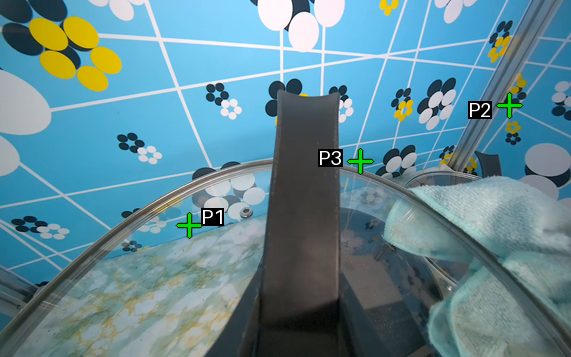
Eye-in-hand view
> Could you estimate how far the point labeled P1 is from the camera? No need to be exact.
504mm
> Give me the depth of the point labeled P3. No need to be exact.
573mm
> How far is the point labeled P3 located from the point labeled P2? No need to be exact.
422mm
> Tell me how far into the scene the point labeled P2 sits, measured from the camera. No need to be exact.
541mm
